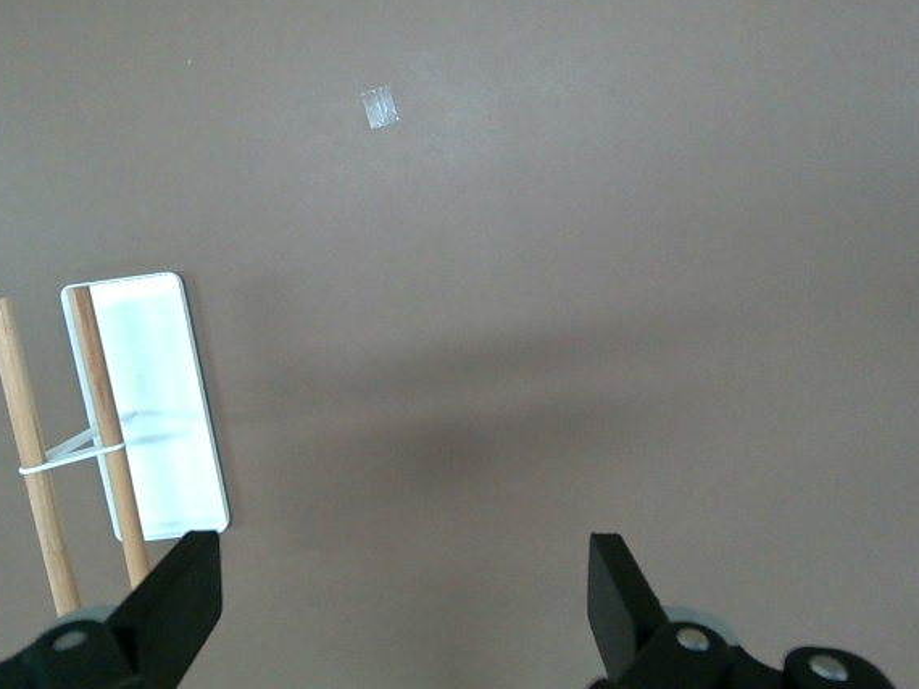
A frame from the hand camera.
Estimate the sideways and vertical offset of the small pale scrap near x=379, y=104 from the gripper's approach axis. It's 4.6 centimeters left and 20.0 centimeters up.
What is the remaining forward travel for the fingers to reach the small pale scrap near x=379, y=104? About 37.1 centimeters along the axis.
